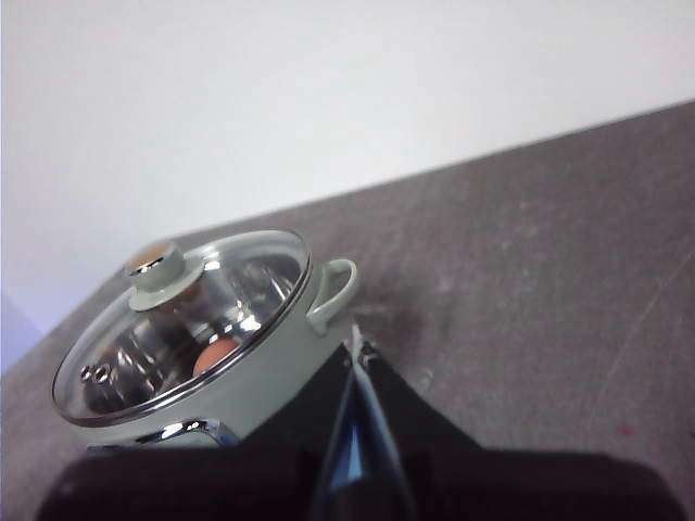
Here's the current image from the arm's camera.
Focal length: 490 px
Laterally, the lid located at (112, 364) lies away from the gripper tips by 22.3 cm left.
Measured from the camera, the lid is 45.2 cm away.
